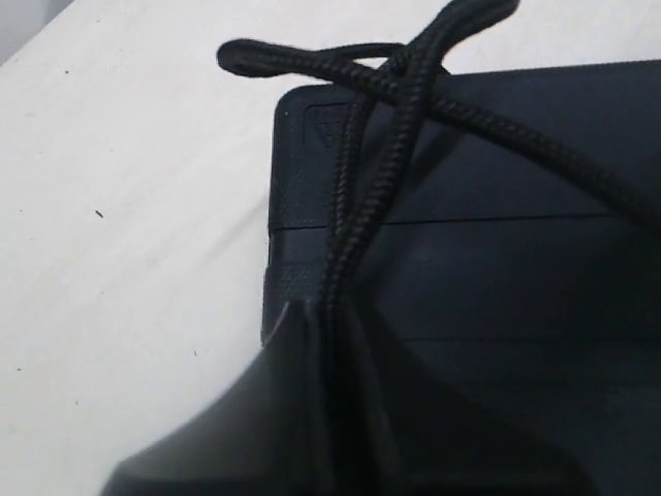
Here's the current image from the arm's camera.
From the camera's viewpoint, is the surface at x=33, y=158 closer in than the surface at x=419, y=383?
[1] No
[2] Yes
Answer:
[1]
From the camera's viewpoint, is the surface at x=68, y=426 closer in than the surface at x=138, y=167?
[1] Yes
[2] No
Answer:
[1]
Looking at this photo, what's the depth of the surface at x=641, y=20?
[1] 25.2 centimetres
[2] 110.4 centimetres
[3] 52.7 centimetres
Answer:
[1]
